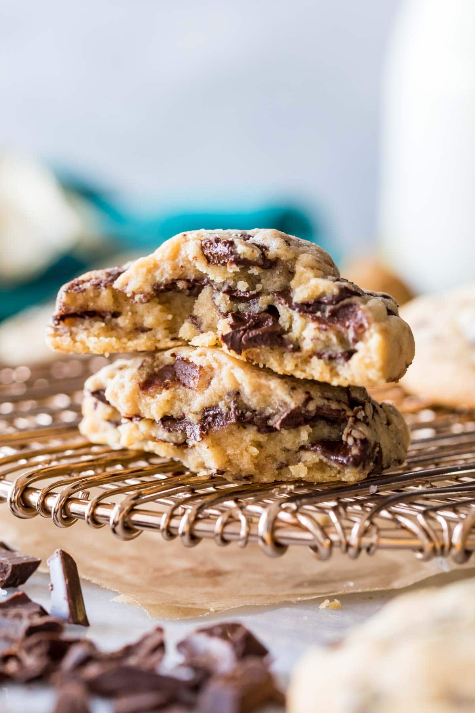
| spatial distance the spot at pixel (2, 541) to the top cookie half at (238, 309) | 3 inches |
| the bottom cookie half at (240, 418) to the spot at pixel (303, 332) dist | 1 inch |
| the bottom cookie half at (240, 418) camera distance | 10 inches |
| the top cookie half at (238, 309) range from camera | 10 inches |
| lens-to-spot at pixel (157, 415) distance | 10 inches |
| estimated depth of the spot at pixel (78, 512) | 9 inches |
